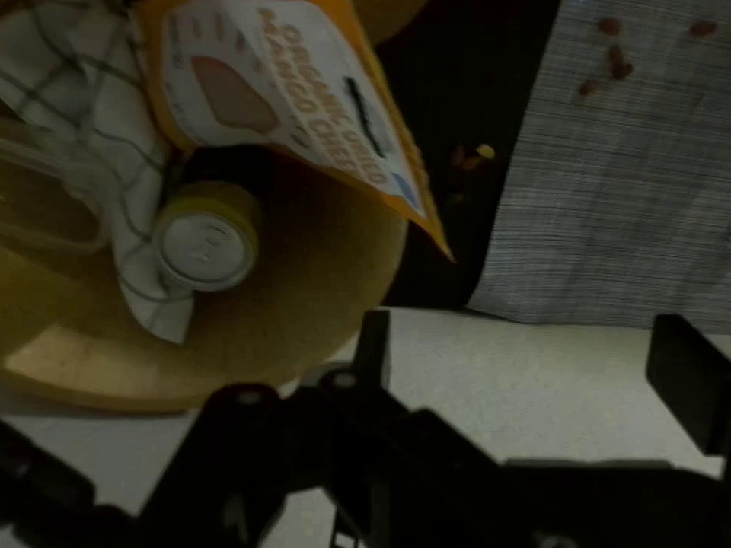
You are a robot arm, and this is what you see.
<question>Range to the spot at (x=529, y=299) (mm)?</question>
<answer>550</answer>
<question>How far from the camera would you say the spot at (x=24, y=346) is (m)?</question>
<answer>0.385</answer>
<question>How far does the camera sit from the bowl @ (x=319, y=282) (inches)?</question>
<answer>15.5</answer>
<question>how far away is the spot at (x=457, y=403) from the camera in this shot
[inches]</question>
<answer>18.9</answer>
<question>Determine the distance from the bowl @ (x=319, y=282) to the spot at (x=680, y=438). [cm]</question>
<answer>35.7</answer>
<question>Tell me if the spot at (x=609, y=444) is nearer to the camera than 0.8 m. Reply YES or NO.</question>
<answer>YES</answer>
